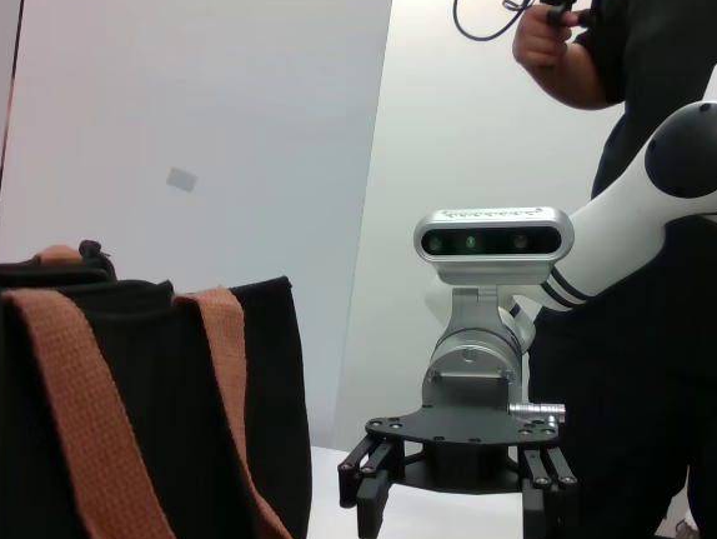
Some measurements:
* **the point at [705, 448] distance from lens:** 33.4 inches
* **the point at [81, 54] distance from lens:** 33.7 inches
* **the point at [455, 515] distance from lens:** 27.0 inches
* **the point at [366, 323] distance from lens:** 77.0 inches
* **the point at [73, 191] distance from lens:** 34.0 inches
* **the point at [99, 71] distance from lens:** 33.7 inches
